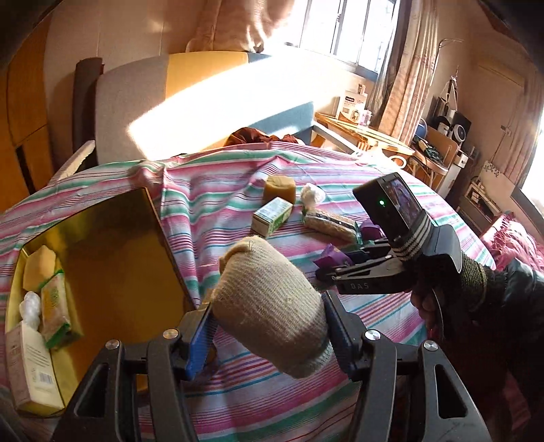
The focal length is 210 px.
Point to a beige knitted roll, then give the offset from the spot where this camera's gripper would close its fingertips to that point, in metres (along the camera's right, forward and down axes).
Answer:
(269, 306), offset (0.000, -0.041, -0.004)

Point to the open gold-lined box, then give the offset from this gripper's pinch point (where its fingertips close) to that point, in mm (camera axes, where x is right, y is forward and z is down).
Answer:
[112,244], offset (-241, 122, -24)

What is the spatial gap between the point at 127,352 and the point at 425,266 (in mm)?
207

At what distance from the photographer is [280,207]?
0.32 meters

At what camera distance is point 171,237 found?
27.4 cm

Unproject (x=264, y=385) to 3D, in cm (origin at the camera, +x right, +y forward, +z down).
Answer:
(-0.6, 16.2, 13.9)

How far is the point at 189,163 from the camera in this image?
41.8 centimetres

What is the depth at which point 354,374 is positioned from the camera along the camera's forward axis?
0.06m

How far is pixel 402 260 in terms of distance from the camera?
6.24 inches

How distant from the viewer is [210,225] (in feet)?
0.99

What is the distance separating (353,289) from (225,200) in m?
0.26

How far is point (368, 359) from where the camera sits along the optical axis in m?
0.06

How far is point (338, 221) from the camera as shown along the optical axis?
0.34m

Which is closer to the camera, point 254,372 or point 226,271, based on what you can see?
point 226,271

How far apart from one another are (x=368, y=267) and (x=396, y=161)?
1221mm

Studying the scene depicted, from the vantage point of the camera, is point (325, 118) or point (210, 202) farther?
point (325, 118)

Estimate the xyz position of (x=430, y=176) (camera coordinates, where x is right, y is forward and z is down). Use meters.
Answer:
(1.606, 1.579, -0.622)

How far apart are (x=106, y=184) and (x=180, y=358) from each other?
48.7 centimetres

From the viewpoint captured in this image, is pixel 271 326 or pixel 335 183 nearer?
pixel 271 326
